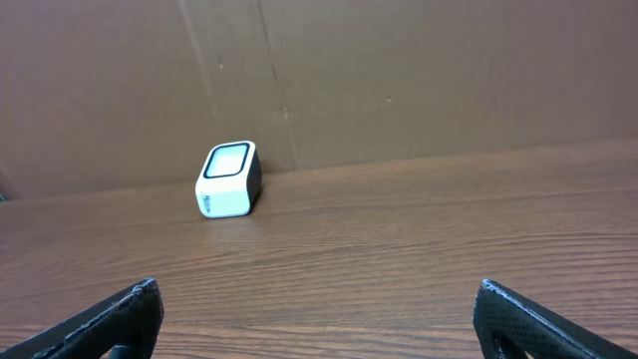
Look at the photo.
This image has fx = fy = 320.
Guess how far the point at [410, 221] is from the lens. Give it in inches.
About 17.1 inches.

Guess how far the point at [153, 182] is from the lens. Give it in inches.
About 29.3 inches.

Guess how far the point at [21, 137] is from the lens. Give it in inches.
About 29.8 inches.

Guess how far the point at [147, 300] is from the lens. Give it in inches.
About 3.4 inches.

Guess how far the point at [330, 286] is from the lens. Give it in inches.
About 13.9 inches.

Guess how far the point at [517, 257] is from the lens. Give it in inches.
About 13.5 inches.

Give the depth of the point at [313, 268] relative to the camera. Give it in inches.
About 15.2 inches.

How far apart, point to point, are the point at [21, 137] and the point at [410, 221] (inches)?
About 35.3 inches.

